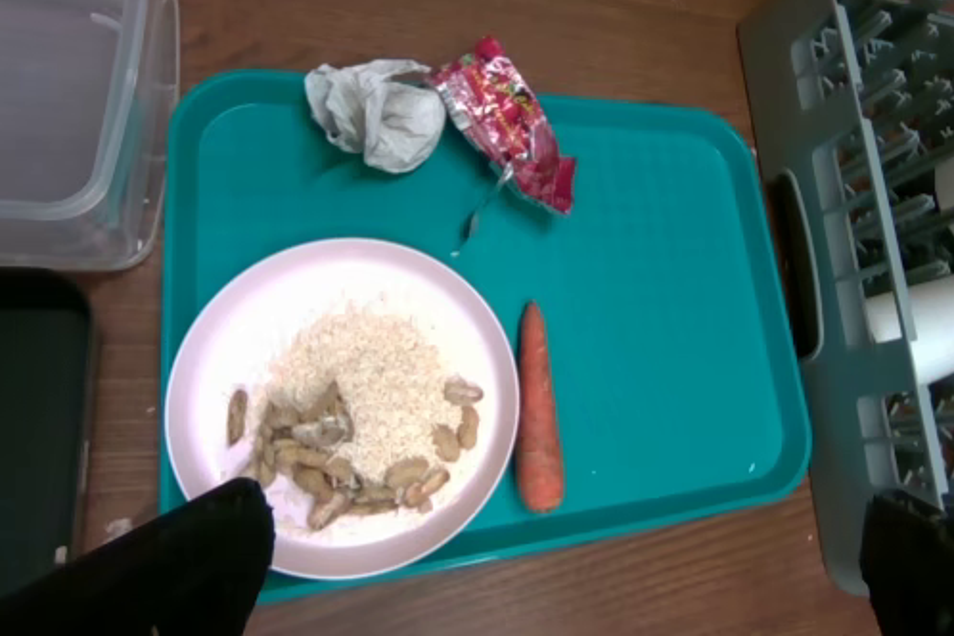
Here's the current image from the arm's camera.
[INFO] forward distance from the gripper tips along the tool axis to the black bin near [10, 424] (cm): 17.3
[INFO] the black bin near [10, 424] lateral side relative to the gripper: left
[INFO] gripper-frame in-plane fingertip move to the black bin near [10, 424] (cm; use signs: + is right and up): [-27.5, -12.0]
